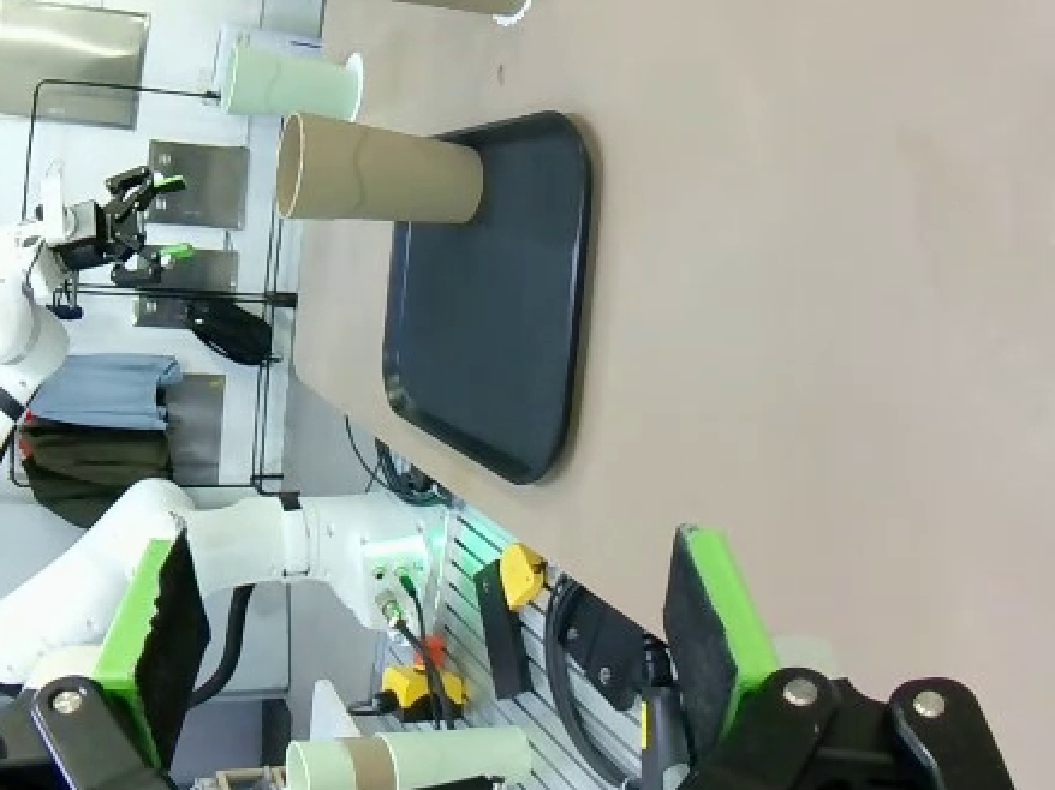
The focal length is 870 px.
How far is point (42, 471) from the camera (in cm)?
400.8
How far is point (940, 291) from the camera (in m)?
0.314
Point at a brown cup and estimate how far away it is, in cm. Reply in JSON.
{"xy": [344, 169], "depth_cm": 65.0}
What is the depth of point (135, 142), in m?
4.198
